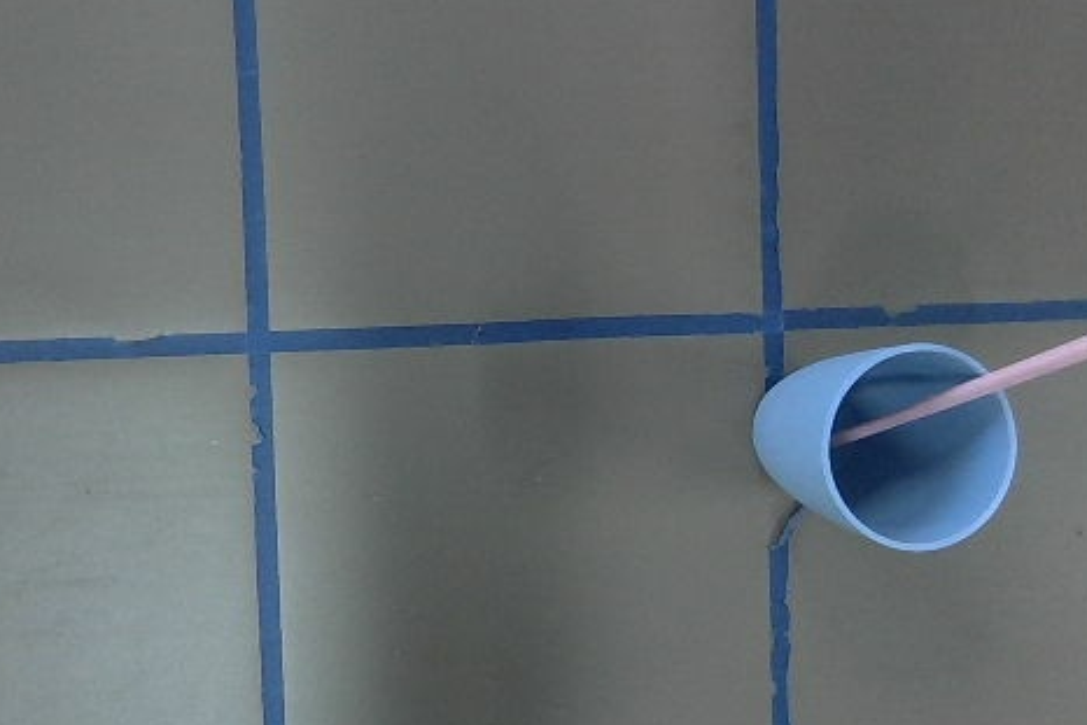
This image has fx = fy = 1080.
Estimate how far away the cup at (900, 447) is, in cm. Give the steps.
Actual span ≈ 11.1 cm
Edges: (754, 447), (1018, 447)
Span in the image = 1018 - 754 = 264 px
Distance from the camera = focal length · actual span / span in the image = 1080 · 11.1 / 264 = 45.4 cm
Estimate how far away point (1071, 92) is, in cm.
51.6
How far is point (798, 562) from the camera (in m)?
0.514
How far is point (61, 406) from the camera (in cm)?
48.4
